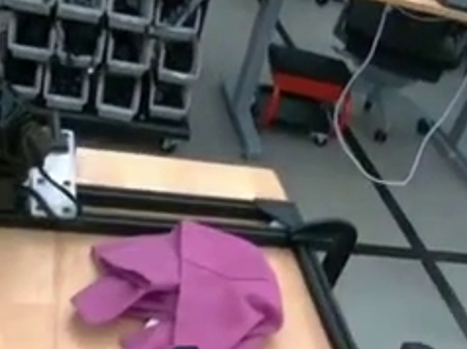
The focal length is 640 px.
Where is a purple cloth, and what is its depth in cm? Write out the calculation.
Pixel: (187, 279)
Opposite edges: (77, 294), (281, 310)
Size in pixels = sqrt((281 - 77)^2 + (310 - 294)^2) = 205 px
Real size: about 21.4 cm
Depth = focal length * real size / size in pixels = 640 * 21.4 / 205 = 66.8 cm
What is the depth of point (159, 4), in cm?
221.6
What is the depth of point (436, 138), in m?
3.38
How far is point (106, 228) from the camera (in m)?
0.76
